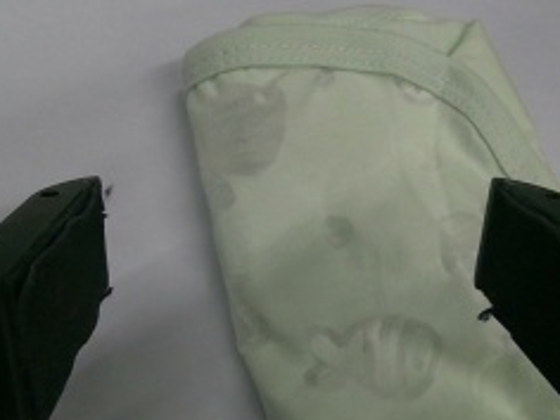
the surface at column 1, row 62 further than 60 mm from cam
Yes.
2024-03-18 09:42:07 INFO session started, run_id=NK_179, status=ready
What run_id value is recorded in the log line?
The recorded run_id value is NK_179.
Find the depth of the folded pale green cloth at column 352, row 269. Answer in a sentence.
The distance from the camera to the folded pale green cloth at column 352, row 269 comes out to 125 mm.
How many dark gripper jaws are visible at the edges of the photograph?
Two dark gripper jaws are visible.
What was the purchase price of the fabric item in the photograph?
The photograph cannot show its price.
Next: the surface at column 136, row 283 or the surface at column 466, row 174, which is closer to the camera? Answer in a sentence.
For the surface at column 136, row 283 versus the surface at column 466, row 174, closer to the camera is the surface at column 136, row 283.
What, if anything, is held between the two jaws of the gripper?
The gripper does not appear to be holding anything between its jaws.
